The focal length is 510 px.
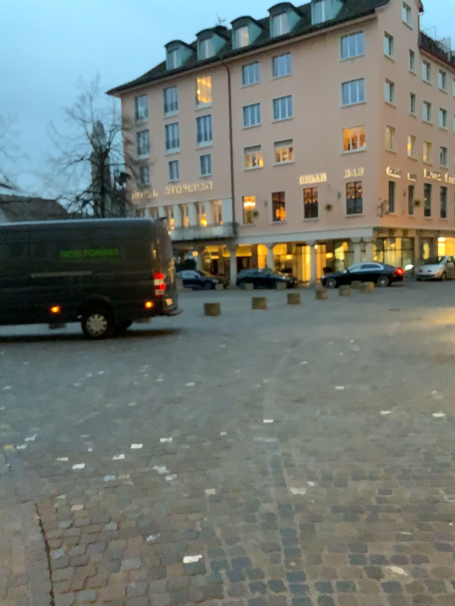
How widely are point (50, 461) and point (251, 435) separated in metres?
1.62

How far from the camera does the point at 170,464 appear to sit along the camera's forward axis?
12.3 ft

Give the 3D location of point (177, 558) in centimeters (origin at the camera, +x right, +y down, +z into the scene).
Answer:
(-24, 127, 247)

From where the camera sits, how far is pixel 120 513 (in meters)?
2.97

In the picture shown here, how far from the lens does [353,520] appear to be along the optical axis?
2760mm

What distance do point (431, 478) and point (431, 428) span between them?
1040 millimetres

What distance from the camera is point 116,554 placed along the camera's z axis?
8.34ft

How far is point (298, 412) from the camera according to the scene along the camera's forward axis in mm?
4898

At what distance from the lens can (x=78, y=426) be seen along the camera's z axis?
4.86m

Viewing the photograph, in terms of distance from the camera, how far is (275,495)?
10.3ft

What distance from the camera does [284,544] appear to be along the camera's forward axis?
2551 millimetres

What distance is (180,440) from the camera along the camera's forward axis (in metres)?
4.28

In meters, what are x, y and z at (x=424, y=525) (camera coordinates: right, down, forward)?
(1.04, 1.21, 2.69)

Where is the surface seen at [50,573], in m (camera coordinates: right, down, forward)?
(-0.84, 1.31, 2.42)
